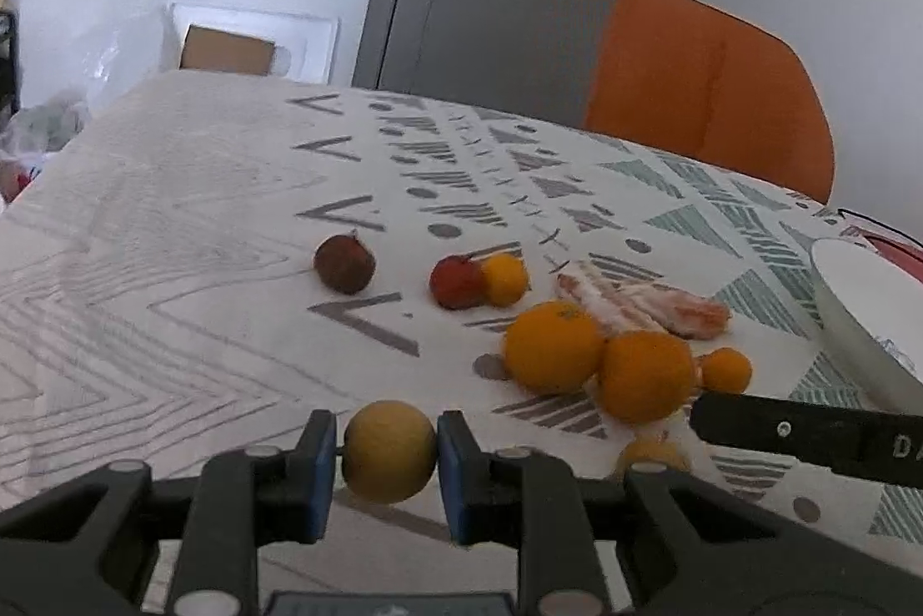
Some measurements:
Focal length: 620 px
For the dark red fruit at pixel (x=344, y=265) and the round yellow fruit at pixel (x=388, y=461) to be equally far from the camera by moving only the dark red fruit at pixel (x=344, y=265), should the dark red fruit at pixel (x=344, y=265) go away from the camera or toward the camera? toward the camera
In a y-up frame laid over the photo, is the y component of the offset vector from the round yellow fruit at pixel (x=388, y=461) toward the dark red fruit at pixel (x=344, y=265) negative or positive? positive
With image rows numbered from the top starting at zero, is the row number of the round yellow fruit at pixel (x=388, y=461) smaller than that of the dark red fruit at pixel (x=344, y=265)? no
